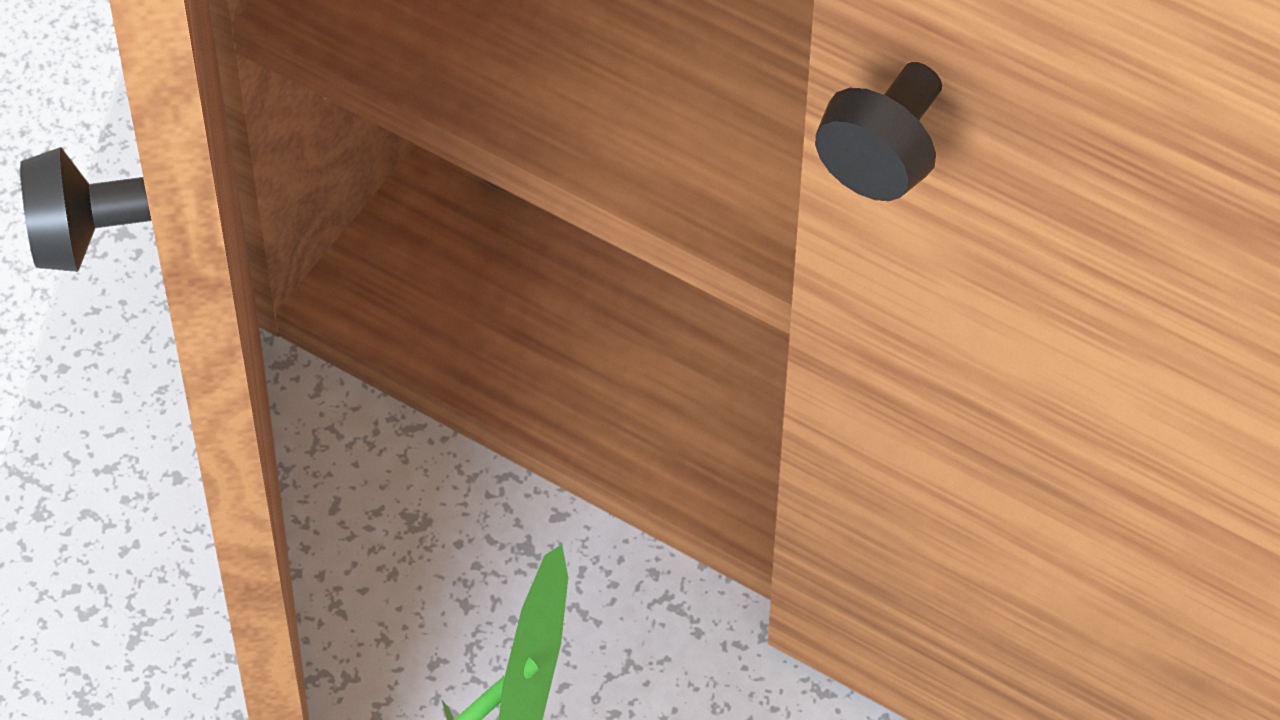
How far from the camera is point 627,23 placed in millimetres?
940

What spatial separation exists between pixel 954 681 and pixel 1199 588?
4.86 inches

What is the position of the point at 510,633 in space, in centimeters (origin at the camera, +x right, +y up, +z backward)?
(-3.9, -8.2, -100.7)

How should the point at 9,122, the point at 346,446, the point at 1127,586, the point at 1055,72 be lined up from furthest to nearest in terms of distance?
the point at 9,122 → the point at 346,446 → the point at 1127,586 → the point at 1055,72

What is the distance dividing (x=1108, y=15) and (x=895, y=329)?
0.15 metres

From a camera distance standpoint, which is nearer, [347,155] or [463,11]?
[463,11]

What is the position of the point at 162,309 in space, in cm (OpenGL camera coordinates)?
(-15.3, 1.6, -107.4)

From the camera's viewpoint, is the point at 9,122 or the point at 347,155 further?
the point at 9,122

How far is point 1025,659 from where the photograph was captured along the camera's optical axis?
3.030 feet

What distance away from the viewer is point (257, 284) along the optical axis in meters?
1.05

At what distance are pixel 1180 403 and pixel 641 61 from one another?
21.0 centimetres

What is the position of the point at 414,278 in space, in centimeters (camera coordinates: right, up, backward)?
(-7.2, 2.6, -106.4)

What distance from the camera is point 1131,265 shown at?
0.77 meters

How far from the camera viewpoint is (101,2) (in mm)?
2197

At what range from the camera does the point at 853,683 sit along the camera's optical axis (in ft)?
3.25

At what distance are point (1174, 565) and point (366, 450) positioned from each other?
11.67 inches

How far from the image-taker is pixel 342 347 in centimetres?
104.9

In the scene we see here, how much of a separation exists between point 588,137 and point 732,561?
0.16 metres

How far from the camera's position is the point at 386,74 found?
3.050 feet

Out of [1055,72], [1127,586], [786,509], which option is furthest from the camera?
[786,509]

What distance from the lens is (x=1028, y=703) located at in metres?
0.94

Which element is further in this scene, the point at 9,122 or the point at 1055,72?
the point at 9,122

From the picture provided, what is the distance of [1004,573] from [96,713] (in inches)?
11.00
